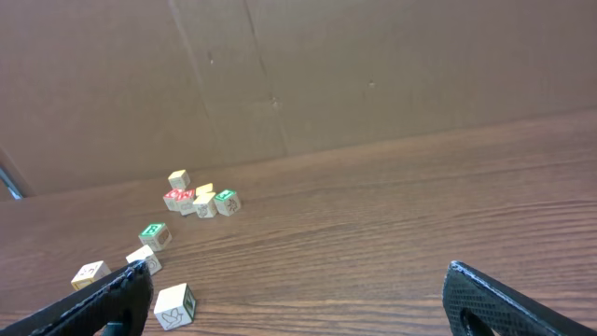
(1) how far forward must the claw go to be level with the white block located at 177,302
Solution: 15.0 centimeters
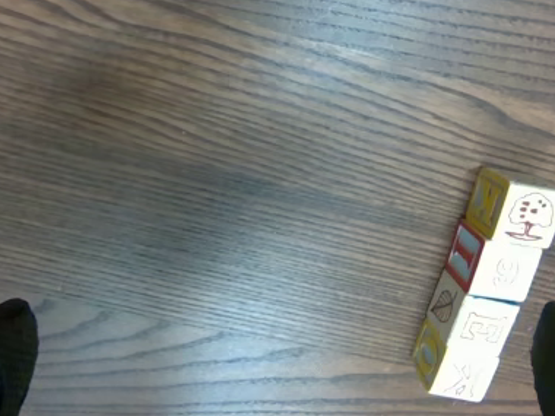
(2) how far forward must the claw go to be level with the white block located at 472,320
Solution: 10.6 centimeters
